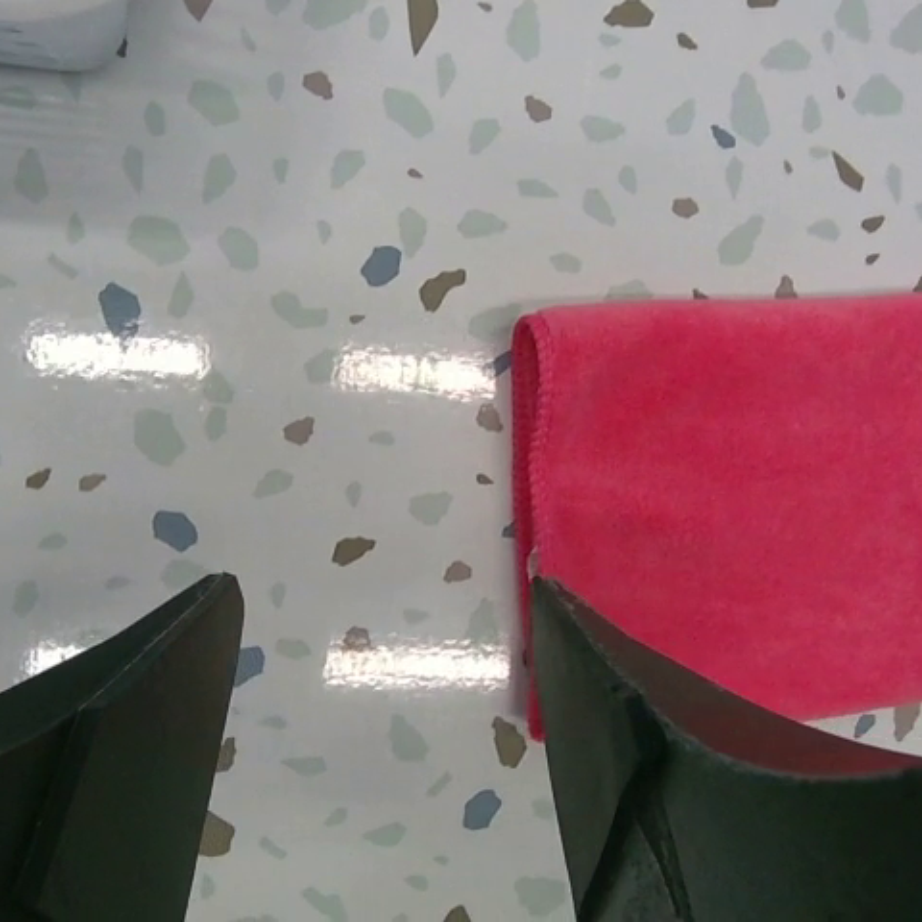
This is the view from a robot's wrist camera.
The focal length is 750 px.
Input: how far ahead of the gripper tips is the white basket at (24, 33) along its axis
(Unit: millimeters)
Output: Roughly 138 mm
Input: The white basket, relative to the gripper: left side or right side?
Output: Left
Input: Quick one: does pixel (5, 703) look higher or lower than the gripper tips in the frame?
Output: Lower
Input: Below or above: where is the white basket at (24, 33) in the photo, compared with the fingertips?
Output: Above
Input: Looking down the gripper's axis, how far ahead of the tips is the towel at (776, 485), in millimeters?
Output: Roughly 96 mm
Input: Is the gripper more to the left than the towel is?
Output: Yes
